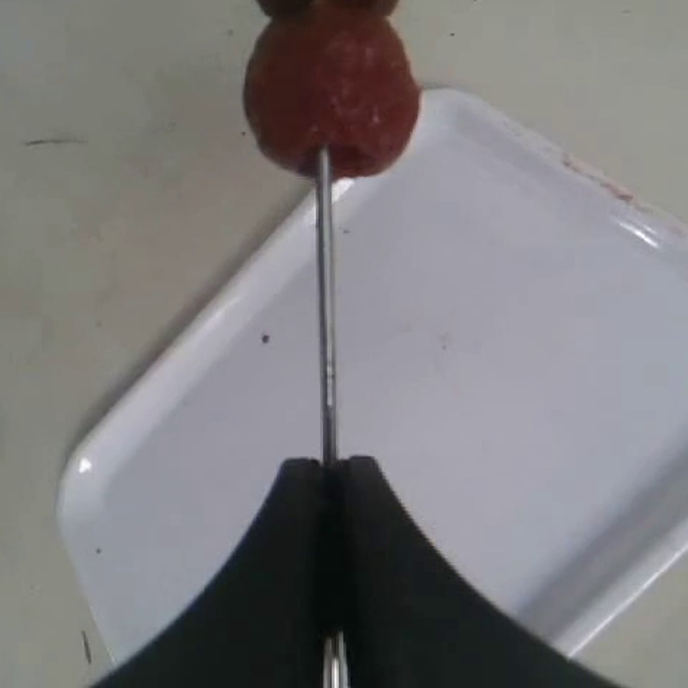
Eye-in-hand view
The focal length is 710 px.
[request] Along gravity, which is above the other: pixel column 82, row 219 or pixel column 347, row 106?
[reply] pixel column 347, row 106
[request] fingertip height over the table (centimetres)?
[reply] ~13.7 cm
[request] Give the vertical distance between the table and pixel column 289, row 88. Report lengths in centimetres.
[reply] ~17.6 cm
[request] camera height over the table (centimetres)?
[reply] ~24.6 cm
